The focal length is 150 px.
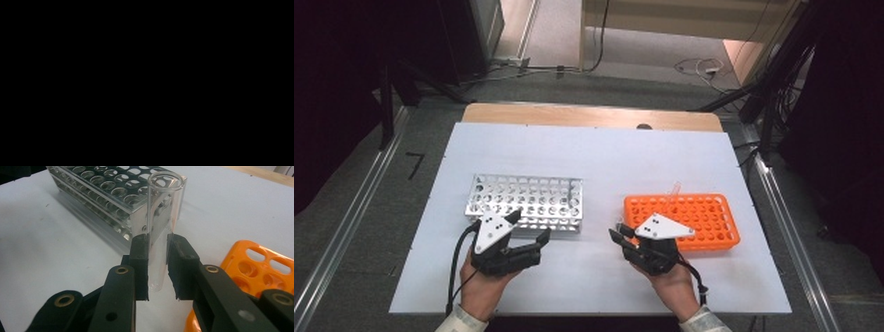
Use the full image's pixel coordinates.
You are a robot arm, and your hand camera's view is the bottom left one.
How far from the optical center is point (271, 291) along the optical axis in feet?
0.200

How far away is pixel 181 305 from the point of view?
0.571 ft

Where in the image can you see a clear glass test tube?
(161, 217)

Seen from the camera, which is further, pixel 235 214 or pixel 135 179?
pixel 235 214

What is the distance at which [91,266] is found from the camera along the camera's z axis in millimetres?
209

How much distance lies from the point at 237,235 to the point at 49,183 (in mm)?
403

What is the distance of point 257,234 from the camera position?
0.235 m

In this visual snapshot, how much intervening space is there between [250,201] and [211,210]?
0.080 metres

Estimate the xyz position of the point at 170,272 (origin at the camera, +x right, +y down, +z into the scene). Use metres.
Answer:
(0.014, 0.014, 0.094)

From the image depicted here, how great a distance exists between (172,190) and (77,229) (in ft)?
0.733

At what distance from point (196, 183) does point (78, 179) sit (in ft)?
0.776

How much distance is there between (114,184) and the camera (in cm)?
19.7

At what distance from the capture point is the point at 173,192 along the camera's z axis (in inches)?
2.70

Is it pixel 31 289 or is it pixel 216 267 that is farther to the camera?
pixel 31 289

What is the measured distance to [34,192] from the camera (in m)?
0.324

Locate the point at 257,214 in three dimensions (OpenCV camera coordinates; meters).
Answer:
(0.192, -0.060, 0.263)

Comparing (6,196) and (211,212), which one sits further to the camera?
(6,196)

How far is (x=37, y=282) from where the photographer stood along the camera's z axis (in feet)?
0.645
